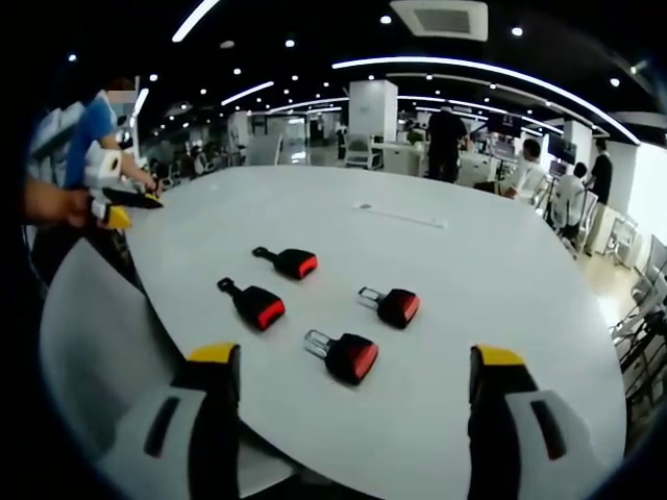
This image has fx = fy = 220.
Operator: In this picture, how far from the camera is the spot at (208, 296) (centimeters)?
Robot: 32.9 cm.
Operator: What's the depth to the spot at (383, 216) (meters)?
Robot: 0.611 m.
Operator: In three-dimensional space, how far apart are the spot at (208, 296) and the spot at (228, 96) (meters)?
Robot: 6.925 m.
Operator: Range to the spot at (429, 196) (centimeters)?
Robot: 79.9 cm.
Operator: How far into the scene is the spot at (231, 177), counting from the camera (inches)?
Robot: 49.7 in.
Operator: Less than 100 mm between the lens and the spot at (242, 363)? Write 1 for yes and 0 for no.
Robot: 0
